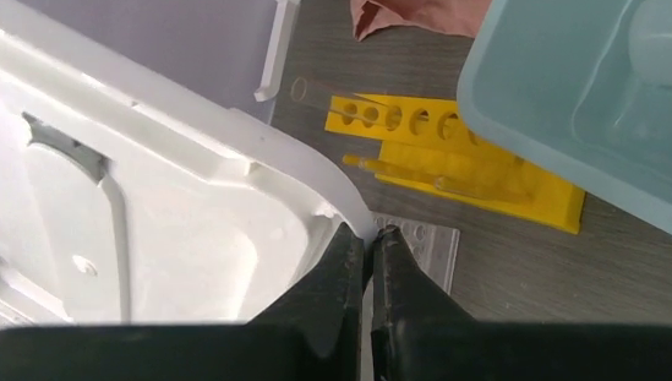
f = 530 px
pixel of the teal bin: (551, 112)
